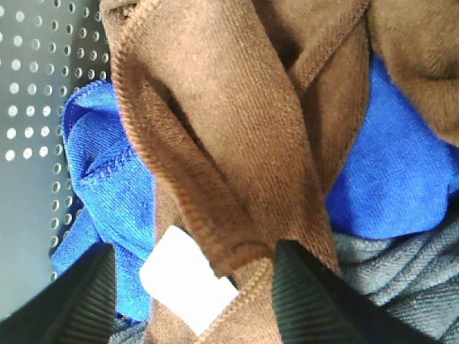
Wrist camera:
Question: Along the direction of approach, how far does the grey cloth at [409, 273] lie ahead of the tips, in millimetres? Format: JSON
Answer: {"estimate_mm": 37}

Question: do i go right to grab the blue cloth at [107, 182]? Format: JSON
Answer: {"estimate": false}

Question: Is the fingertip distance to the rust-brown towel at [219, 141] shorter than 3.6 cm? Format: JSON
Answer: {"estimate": false}

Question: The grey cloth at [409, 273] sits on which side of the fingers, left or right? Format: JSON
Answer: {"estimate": "right"}

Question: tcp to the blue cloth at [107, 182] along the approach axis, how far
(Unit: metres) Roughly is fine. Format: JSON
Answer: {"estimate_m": 0.07}

